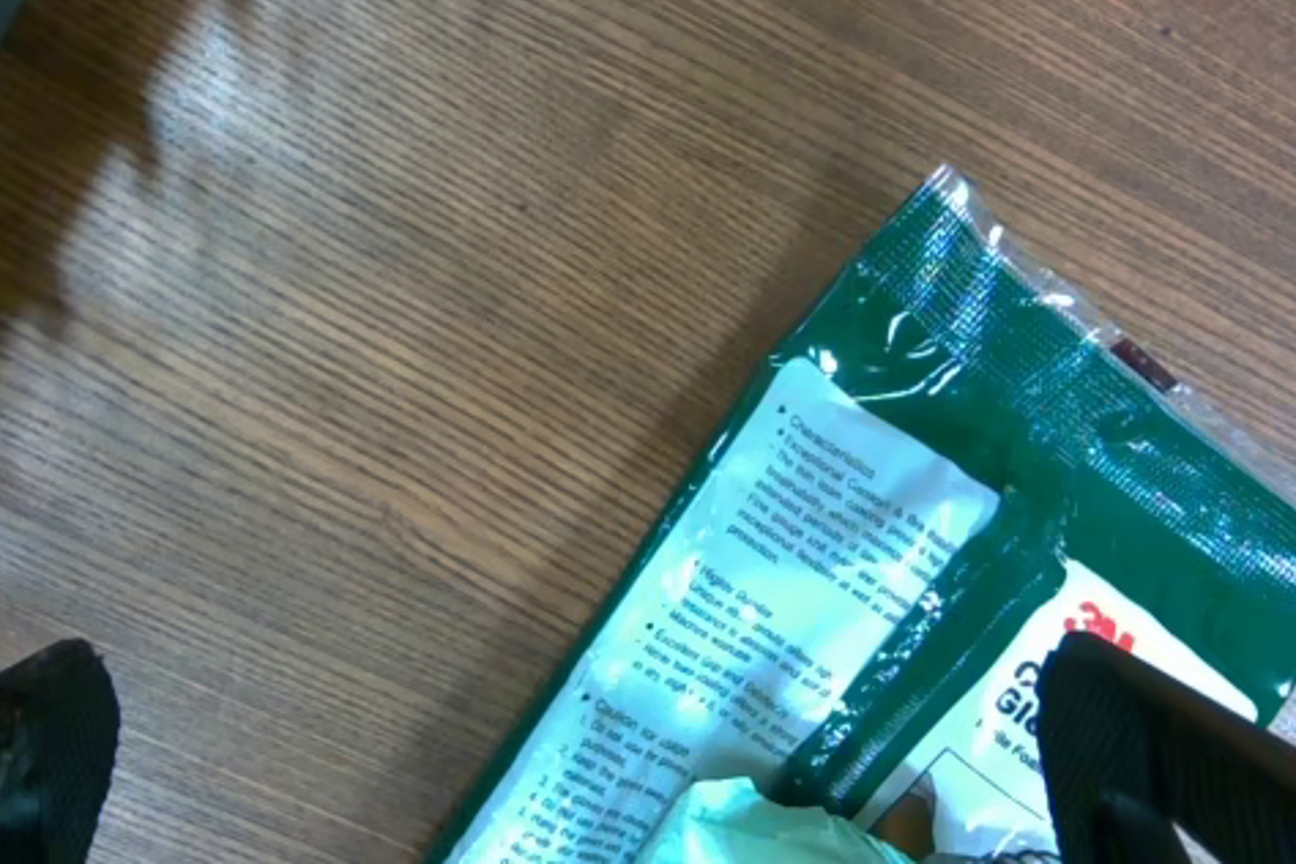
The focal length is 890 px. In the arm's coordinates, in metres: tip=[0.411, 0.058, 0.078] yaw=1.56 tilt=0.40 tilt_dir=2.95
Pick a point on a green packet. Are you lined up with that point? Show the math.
Green packet: pixel (966, 493)
Going straight down, the gripper lands at: (538, 511)
Error right in the picture: about 0.086 m
Error up in the picture: about 0.006 m
Picture right, in the arm's axes = (cos(yaw), sin(yaw)) = (cos(1.56), sin(1.56)) = (0.011, 1.000)
Picture up, in the arm's axes = (-sin(yaw), cos(yaw)) = (-1.000, 0.011)
Move = error right * picture right + error up * picture up = 0.086 * (0.011, 1.000) + 0.006 * (-1.000, 0.011) = (-0.005, 0.086) m
New position = tip + move = (0.411, 0.058) + (-0.005, 0.086) = (0.406, 0.144) m
Length of the move = sqrt((-0.005)^2 + 0.086^2) = 0.086 m
Lined up (within 0.02 m)? 0.086 >= 0.02, so no
